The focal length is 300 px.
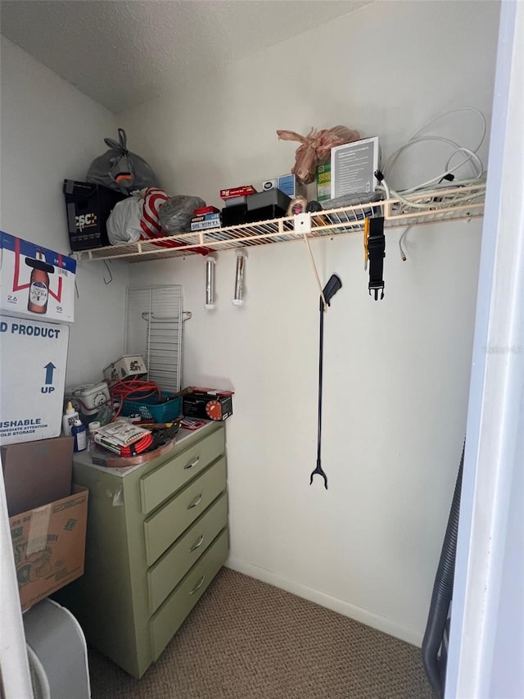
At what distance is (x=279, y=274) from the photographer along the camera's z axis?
139cm

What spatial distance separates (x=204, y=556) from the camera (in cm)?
146

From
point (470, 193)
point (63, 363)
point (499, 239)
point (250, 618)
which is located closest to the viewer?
point (499, 239)

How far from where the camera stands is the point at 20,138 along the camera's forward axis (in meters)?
1.28

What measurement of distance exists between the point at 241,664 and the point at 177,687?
25 cm

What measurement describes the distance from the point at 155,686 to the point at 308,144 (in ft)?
6.96

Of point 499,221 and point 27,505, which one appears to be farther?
point 27,505

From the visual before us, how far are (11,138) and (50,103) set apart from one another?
0.31 metres

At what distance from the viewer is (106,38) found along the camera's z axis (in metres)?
1.29

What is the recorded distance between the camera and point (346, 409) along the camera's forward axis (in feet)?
4.33

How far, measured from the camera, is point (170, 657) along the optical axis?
1242mm

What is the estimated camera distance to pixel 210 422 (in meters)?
1.48

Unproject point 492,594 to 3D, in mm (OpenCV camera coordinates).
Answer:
(319, 338, 416)

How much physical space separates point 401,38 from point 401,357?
3.91 ft

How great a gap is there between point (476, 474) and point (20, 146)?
1.89 metres

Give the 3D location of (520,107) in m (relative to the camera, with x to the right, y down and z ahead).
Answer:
(0.30, -0.28, 0.35)

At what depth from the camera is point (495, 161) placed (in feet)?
1.25

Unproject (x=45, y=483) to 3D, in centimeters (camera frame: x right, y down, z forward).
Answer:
(-74, 46, 103)

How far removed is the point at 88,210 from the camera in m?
1.41

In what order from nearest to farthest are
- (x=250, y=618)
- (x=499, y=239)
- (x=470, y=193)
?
1. (x=499, y=239)
2. (x=470, y=193)
3. (x=250, y=618)

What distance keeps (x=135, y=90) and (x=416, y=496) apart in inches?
92.4

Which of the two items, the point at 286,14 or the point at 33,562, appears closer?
the point at 33,562

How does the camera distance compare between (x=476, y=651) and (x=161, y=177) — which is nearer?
(x=476, y=651)
